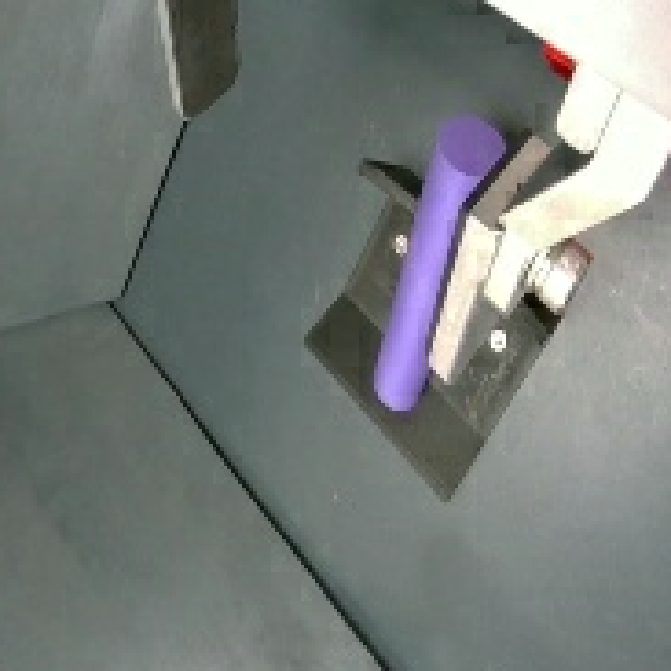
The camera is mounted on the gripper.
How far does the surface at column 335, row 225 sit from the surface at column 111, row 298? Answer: 0.231 m
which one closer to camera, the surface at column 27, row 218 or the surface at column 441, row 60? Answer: The surface at column 441, row 60
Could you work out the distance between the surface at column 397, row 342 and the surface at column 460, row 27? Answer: 0.155 m
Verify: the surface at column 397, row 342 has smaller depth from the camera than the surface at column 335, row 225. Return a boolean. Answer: True
